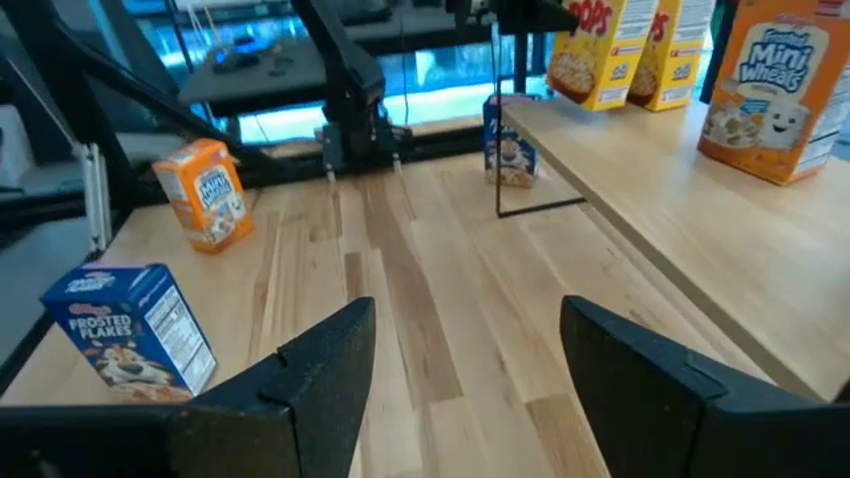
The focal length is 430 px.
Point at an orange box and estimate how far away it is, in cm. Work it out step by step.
Pixel: (199, 179)
Edges: (184, 147), (233, 242)
Span in the image = sqrt((233 - 184)^2 + (242 - 147)^2) = 107 px
True span ≈ 13.0 cm
Distance from the camera = focal length * true span / span in the image = 430 * 13.0 / 107 = 52.2 cm
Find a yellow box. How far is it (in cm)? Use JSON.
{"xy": [598, 52], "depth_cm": 37.7}
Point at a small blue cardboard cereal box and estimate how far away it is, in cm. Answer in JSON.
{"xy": [116, 306], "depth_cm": 30.3}
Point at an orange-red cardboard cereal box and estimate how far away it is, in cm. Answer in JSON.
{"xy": [780, 100], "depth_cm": 28.8}
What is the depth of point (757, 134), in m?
0.307
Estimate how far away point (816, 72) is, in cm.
26.6
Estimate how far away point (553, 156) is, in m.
0.377
